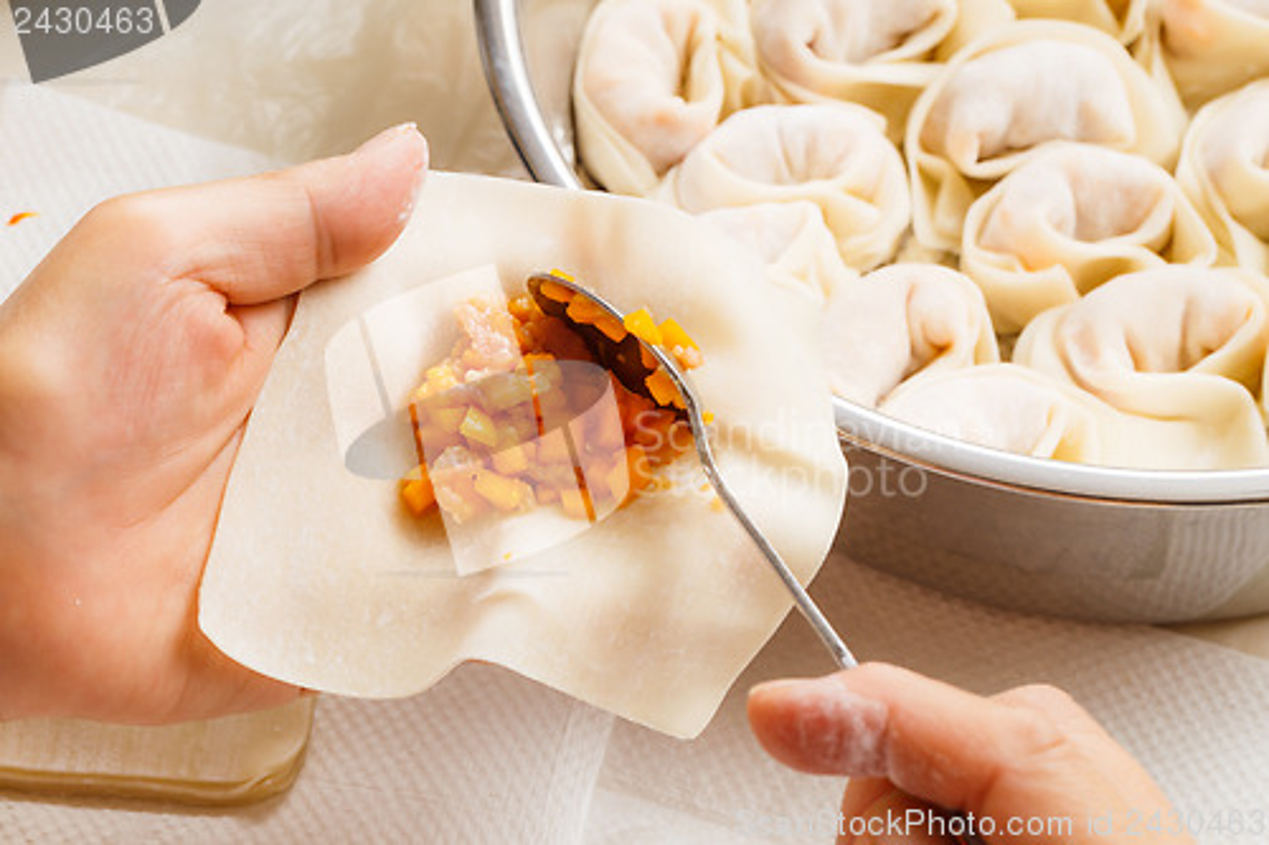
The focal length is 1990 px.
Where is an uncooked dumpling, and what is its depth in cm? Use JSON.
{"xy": [569, 595], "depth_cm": 41.3}
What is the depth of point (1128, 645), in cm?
49.8
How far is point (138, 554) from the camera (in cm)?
42.1
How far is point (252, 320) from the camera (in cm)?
43.1
